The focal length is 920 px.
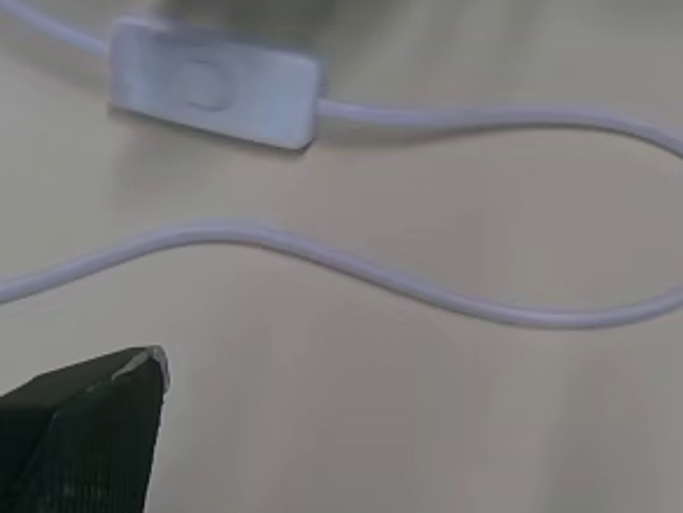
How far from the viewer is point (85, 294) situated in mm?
211

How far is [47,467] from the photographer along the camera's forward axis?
7.3 centimetres

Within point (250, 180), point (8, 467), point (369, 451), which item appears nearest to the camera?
point (8, 467)

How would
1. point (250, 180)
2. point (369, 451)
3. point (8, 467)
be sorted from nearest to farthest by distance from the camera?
point (8, 467), point (369, 451), point (250, 180)

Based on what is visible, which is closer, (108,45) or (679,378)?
(679,378)

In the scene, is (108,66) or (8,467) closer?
(8,467)

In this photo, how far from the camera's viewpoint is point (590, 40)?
0.922 feet

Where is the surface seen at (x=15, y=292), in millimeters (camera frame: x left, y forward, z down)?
(72, 209, 8)

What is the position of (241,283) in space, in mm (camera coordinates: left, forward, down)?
(23, 214, 6)

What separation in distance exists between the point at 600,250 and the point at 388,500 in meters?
0.086

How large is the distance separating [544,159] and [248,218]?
0.081 m

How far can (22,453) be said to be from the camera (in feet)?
0.236

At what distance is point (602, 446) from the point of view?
18.7 cm

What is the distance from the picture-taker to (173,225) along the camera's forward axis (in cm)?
22.5

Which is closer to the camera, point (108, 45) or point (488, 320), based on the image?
point (488, 320)

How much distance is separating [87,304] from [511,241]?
3.95 inches

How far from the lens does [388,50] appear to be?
0.902 feet

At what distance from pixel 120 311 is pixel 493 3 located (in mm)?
159

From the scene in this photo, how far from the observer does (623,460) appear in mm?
185

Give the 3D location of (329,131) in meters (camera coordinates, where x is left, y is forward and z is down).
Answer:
(0.003, 0.250, -0.033)

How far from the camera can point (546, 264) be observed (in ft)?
0.721

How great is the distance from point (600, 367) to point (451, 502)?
4.9 centimetres

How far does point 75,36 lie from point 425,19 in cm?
10.3
